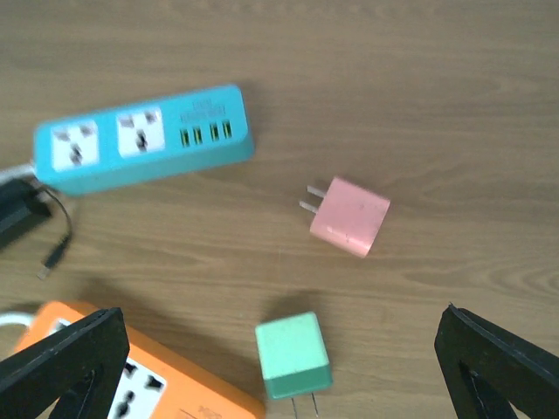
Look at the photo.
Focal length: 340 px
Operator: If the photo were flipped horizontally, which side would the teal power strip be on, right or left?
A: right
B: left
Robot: A: right
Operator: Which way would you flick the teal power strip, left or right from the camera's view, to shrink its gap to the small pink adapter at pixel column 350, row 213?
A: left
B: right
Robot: B: right
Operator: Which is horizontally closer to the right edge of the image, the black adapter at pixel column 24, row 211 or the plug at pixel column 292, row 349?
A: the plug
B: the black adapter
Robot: A: the plug
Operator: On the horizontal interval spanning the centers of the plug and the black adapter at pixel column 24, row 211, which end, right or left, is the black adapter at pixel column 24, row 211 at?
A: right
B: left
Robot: B: left
